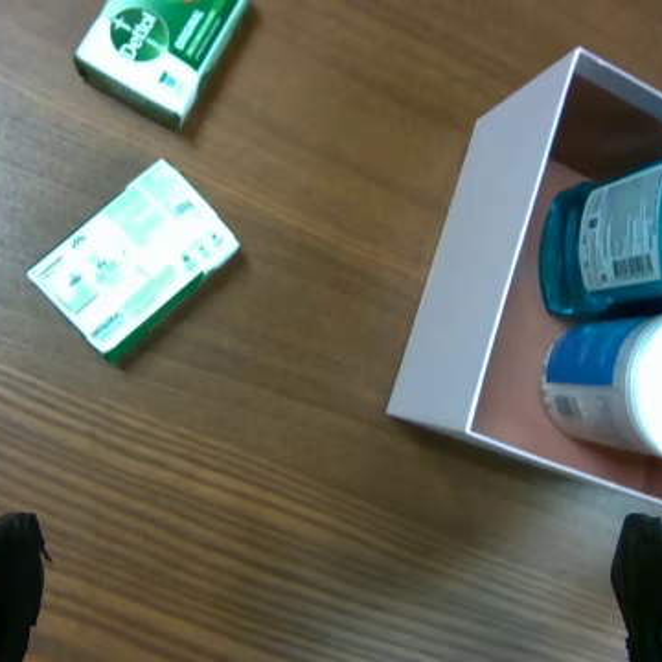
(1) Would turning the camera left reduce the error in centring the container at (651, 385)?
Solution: no
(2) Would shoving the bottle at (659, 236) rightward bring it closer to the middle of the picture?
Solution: no
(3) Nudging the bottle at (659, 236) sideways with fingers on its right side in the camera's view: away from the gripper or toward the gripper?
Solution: toward the gripper
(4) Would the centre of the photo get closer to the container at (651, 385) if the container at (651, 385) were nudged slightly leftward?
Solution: yes
